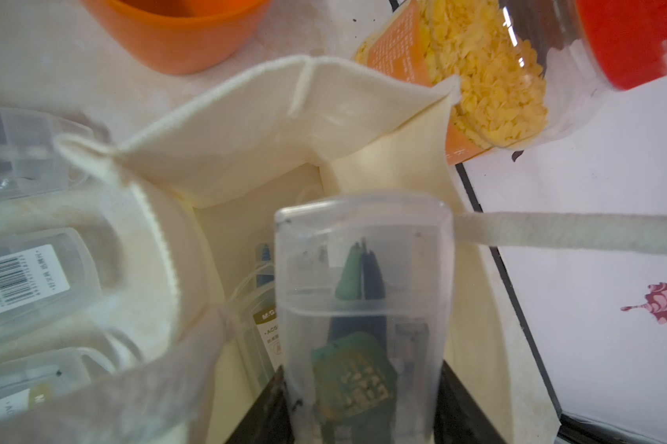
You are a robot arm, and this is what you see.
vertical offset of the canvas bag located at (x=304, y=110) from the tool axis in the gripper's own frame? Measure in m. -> 0.080 m up
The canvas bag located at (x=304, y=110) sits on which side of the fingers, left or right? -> left
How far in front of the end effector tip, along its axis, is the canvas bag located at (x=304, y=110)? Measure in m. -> 0.045 m
